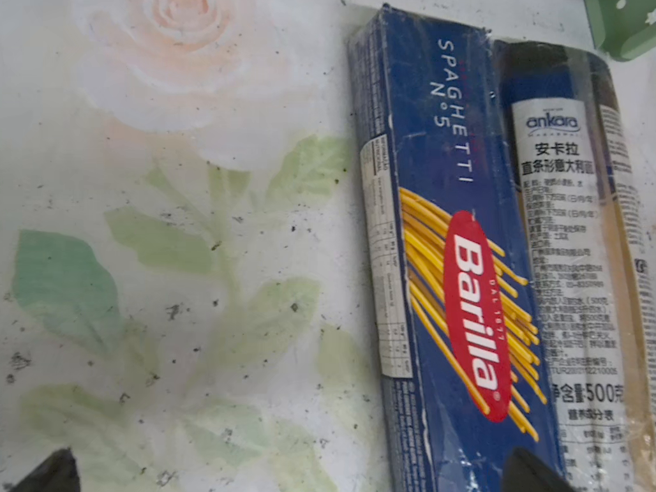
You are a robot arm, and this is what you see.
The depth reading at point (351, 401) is 0.188 m.
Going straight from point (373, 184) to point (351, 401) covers 0.089 m.
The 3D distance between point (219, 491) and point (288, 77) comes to 0.168 m.
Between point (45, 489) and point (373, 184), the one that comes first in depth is point (45, 489).
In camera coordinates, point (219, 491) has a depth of 0.161 m.
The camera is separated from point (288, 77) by 0.202 m.
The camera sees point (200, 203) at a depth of 0.176 m.
